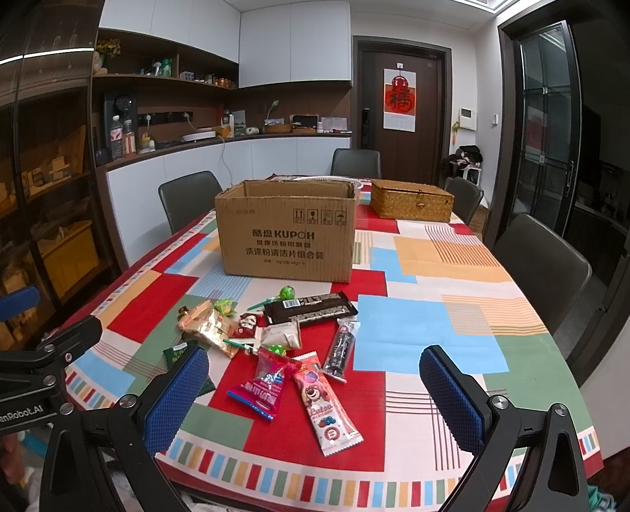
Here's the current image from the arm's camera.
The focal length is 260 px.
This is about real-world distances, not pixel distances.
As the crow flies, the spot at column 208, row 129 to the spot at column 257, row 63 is 2.6 ft.
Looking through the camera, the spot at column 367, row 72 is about 6.8 ft away.
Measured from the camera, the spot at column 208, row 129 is 5.7 ft away.
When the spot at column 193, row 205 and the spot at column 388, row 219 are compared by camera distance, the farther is the spot at column 193, row 205.
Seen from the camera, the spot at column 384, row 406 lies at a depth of 0.8 ft.
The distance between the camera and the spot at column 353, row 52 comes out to 5.6 ft.
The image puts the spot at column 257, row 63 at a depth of 5.9 ft.
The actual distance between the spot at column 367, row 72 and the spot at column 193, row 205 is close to 7.3 ft.
